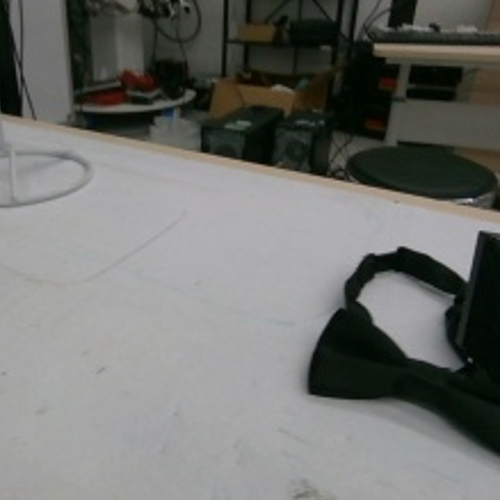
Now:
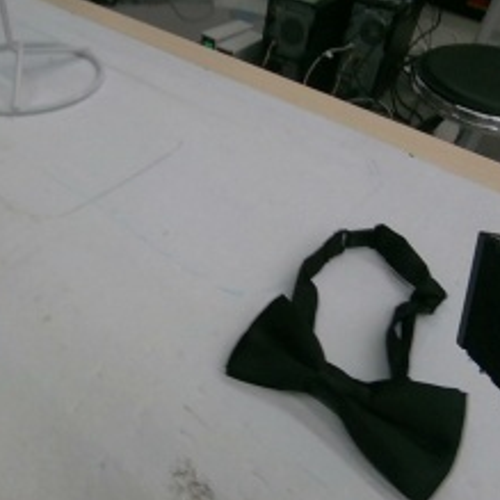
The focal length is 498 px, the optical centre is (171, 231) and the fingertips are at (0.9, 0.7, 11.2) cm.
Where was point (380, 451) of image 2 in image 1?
[498, 432]
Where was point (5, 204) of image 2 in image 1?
[25, 276]
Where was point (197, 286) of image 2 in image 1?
[247, 322]
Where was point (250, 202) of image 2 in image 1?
[269, 249]
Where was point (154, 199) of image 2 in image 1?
[176, 257]
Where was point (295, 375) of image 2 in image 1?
[382, 377]
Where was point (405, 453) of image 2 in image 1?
out of view
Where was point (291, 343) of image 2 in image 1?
[366, 348]
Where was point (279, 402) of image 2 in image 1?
[373, 410]
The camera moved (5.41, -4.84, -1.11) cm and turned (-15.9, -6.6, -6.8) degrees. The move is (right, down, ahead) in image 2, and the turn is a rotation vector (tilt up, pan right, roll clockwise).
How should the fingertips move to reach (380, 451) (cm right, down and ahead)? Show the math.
In image 1: (498, 432)
Lens distortion: small
Corrected for the turn = (498, 432) rotated by (15.9, 6.6, 6.8) degrees = (536, 333)
Disparity in x = 536 - 380 = 156 px
Pixels from centre = 536 - 171 = 365 px
Depth = (focal length · move right - pixels from centre · move ahead) / disparity = (498 · 5.41 - 365 · (-1.11)) / 156 = (2694.18 - (-405.15)) / 156 = 3099.33 / 156 = 19.9 cm
Right of the camera = (x - centre x) · depth / focal length = (380 - 171) · 19.9 / 498 = 8.4 cm
Down from the camera = (y - centre y) · depth / focal length = (451 - 231) · 19.9 / 498 = 8.8 cm
From the fingertips = (right, down, depth) - fingertips = (8.4, 8.8, 19.9) - (0.9, 0.7, 11.2) = (7.5, 8.1, 8.7) cm
Between the fingers? no
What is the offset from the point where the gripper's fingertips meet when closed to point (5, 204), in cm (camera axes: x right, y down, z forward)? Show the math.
In image 1: (25, 276)
Lens distortion: small
Corrected for the turn = (25, 276) rotated by (15.9, 6.6, 6.8) degrees = (88, 123)
Disparity in x = 88 - 5 = 83 px
Pixels from centre = 88 - 171 = -83 px
Depth = (focal length · move right - pixels from centre · move ahead) / disparity = (498 · 5.41 - (-83) · (-1.11)) / 83 = (2694.18 - 92.13) / 83 = 2602.05 / 83 = 31.4 cm
Right of the camera = (x - centre x) · depth / focal length = (5 - 171) · 31.4 / 498 = -10.5 cm
Down from the camera = (y - centre y) · depth / focal length = (204 - 231) · 31.4 / 498 = -1.7 cm
From the fingertips = (right, down, depth) - fingertips = (-10.5, -1.7, 31.4) - (0.9, 0.7, 11.2) = (-11.4, -2.4, 20.2) cm
Between the fingers? no
